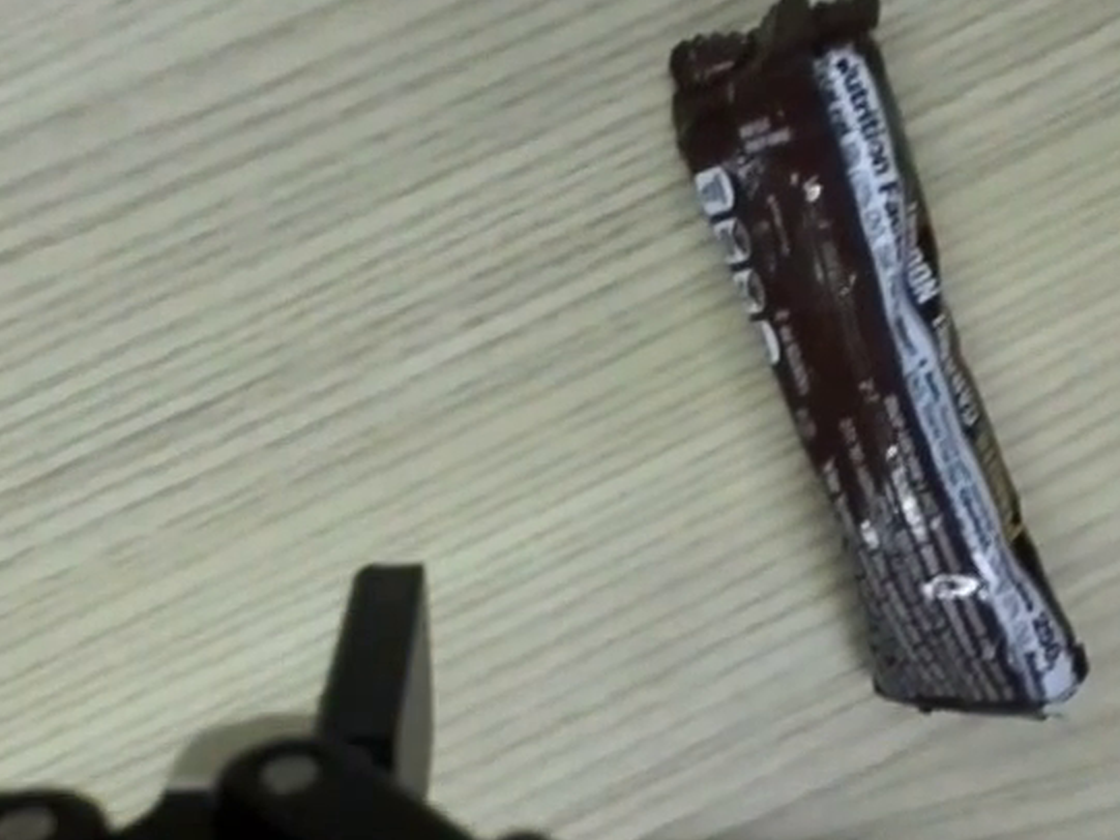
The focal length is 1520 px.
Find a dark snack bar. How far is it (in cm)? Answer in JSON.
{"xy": [791, 139], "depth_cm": 22.7}
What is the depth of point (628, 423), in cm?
26.4
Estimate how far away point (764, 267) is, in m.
0.23
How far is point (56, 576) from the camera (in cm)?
26.3
